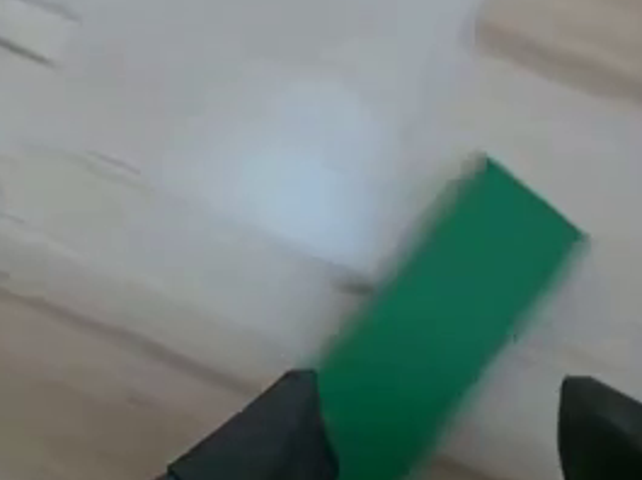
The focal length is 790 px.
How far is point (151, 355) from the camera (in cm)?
14.2
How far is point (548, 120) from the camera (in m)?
0.151
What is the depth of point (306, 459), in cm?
9.4
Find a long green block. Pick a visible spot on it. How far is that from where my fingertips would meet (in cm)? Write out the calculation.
Where the fingertips would meet: pixel (448, 406), depth ≈ 10.9 cm
Long green block: pixel (410, 355), depth ≈ 13.0 cm
Forward = object depth − fingertip depth = 13.0 − 10.9 = 2.1 cm
Right of the fingertips ≈ -0.4 cm
Down from the fingertips ≈ -0.5 cm
Total distance = √(forward² + right² + down²) = √(2.1² + (-0.4)² + (-0.5)²) = 2.2 cm
